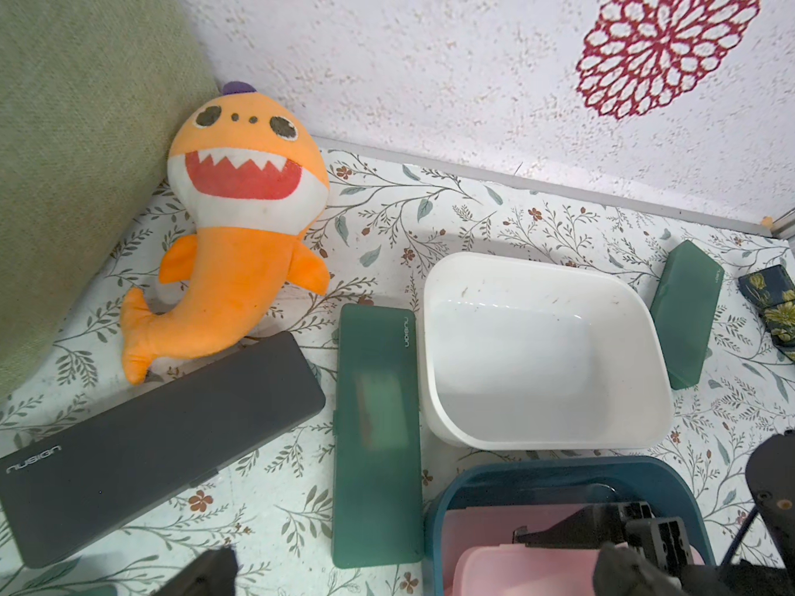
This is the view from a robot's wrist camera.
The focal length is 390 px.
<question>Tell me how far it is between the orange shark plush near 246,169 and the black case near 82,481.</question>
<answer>0.219 metres</answer>
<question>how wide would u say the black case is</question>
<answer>0.068 metres</answer>
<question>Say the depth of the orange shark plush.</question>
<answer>0.279 metres</answer>
